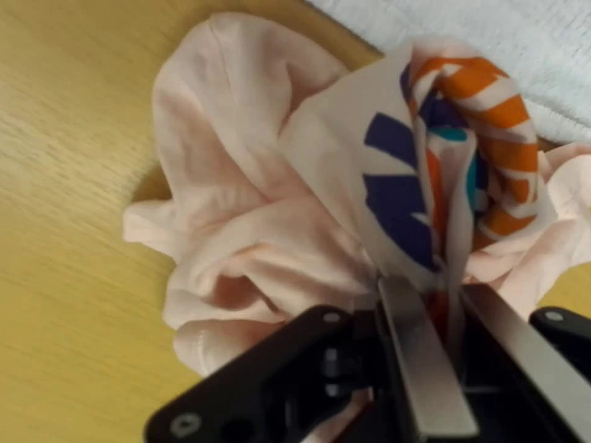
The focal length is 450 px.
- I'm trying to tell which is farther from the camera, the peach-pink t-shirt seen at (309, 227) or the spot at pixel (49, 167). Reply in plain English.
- The spot at pixel (49, 167) lies farther out.
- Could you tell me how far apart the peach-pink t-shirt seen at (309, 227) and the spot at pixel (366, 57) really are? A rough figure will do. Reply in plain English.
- Somewhere around 87 mm.
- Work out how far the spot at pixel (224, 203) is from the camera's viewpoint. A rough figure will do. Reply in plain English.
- Roughly 200 mm.
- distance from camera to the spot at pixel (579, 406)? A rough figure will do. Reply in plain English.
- 76 mm from the camera.
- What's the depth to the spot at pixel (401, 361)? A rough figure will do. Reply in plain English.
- Close to 92 mm.
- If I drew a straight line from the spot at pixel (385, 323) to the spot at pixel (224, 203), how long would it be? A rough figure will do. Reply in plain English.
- About 108 mm apart.
